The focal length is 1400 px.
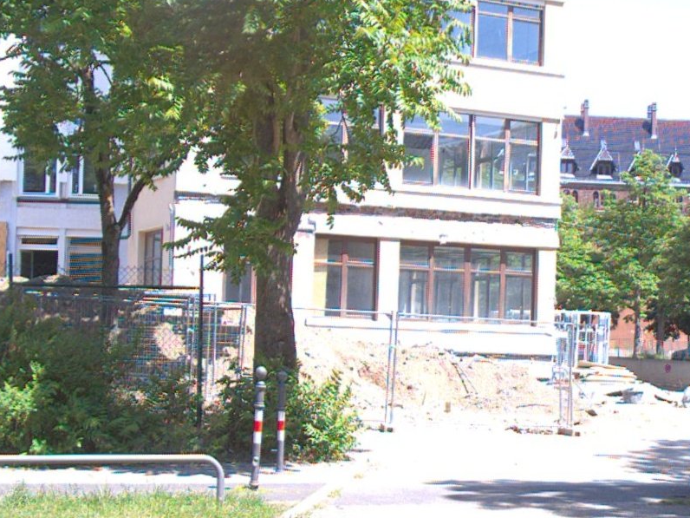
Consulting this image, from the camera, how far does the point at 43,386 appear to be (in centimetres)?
1506

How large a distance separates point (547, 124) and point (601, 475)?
30.9 m

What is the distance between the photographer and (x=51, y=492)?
13.3m

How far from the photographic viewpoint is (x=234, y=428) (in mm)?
16109

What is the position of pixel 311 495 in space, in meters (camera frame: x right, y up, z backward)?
(-0.32, -2.19, -13.61)

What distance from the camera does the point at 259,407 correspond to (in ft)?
52.7

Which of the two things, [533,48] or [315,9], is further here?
[533,48]

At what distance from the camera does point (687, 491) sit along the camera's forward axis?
1571 cm

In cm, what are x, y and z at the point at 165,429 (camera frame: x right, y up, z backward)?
(-207, -189, -1650)

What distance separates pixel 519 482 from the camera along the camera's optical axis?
1625 centimetres

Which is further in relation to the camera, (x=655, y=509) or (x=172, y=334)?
(x=172, y=334)

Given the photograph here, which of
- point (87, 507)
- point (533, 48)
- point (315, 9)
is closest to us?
point (87, 507)

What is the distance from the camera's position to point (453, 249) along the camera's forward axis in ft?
154

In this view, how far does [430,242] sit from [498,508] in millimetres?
33046

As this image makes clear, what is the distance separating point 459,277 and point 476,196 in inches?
277

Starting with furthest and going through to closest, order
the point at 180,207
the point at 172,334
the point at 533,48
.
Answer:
the point at 533,48 > the point at 180,207 > the point at 172,334

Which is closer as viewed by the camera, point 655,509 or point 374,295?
point 655,509

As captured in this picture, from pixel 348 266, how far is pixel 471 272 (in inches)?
172

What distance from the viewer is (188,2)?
15660 millimetres

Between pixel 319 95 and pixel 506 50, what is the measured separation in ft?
112

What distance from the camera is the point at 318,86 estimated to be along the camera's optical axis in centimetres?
1442

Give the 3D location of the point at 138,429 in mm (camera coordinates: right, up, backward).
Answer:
(-2270, -1794, -15651)

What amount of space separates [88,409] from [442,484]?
3940 millimetres
